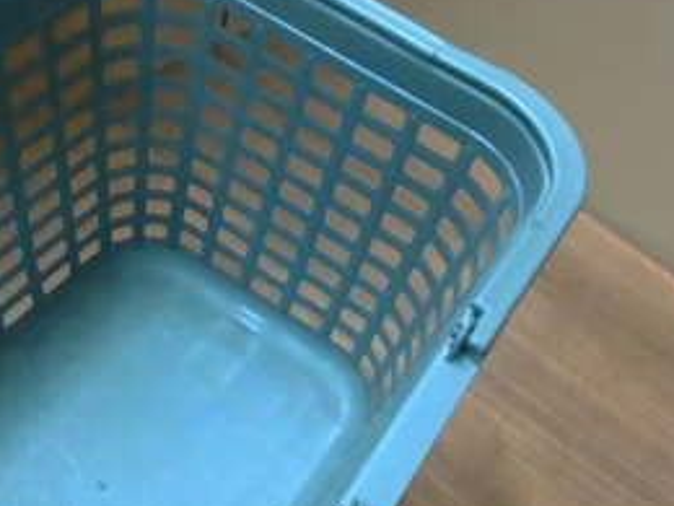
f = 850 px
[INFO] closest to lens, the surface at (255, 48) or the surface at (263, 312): the surface at (255, 48)
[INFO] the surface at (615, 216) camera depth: 83.5 cm
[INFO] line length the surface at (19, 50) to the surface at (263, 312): 25.3 cm
